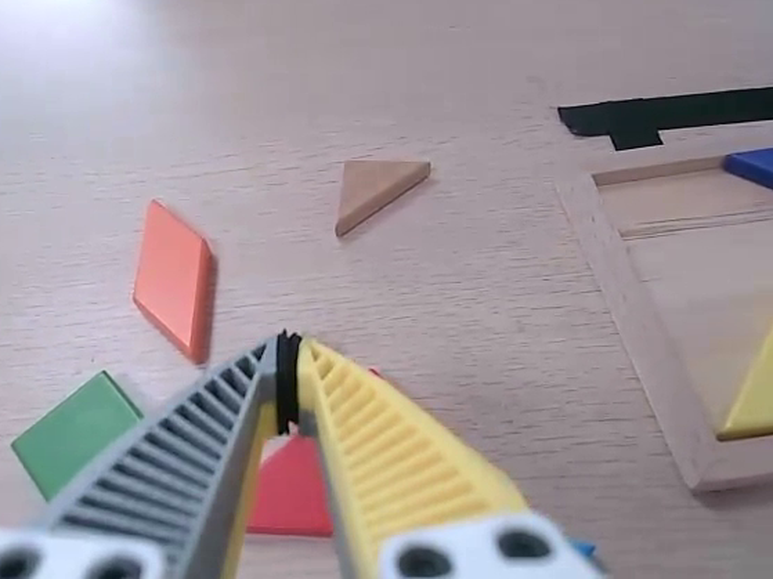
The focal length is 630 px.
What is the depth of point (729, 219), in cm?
22.2
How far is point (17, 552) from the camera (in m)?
0.07
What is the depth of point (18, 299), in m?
0.24
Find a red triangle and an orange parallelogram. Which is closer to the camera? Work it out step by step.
Red triangle: at (296, 485), depth ≈ 18.4 cm
Orange parallelogram: at (173, 278), depth ≈ 22.9 cm
Depths: 18.4 < 22.9
Answer: red triangle
